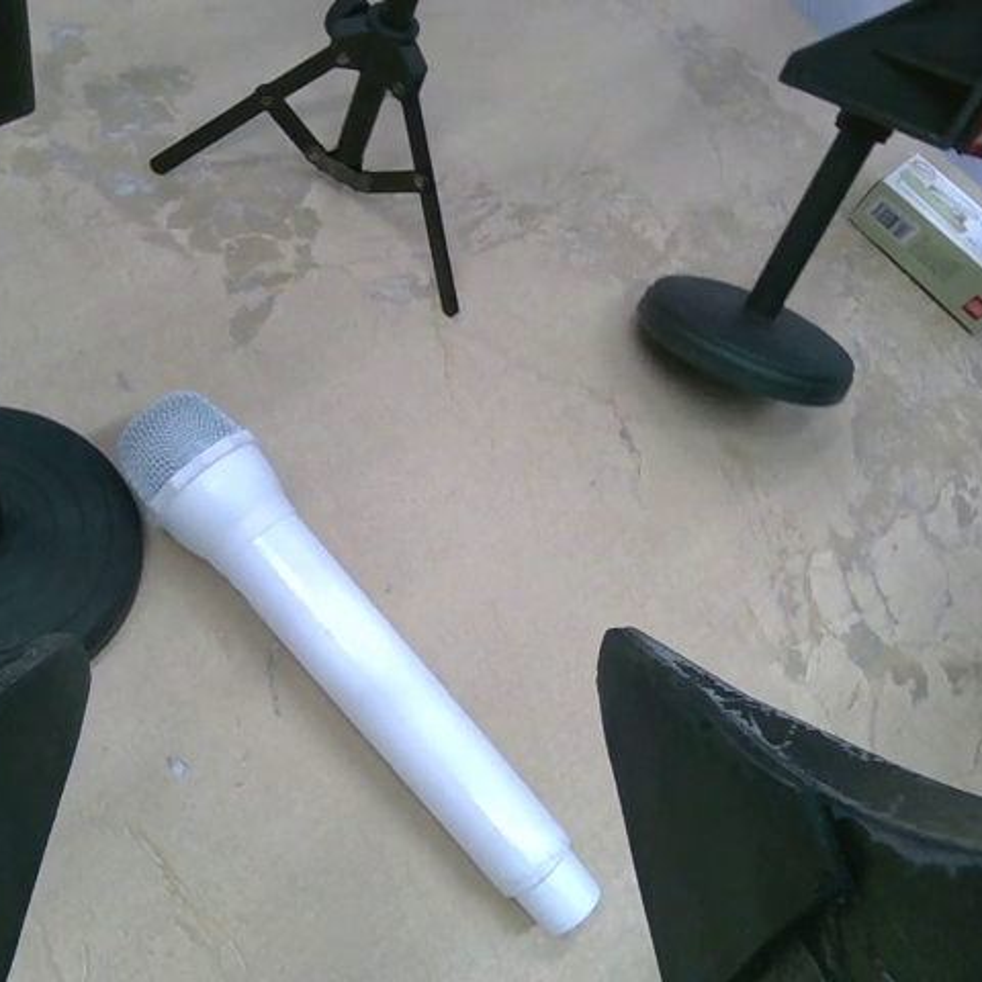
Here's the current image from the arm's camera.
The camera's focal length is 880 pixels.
Q1. Would you say the white microphone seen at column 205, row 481 is left or right of the gripper?
(1) right
(2) left
A1. (2)

Q2. Along the approach direction, how far must the gripper still advance to reach the white microphone?
(1) 0.18 meters
(2) 0.13 meters
(3) 0.09 meters
A2. (2)

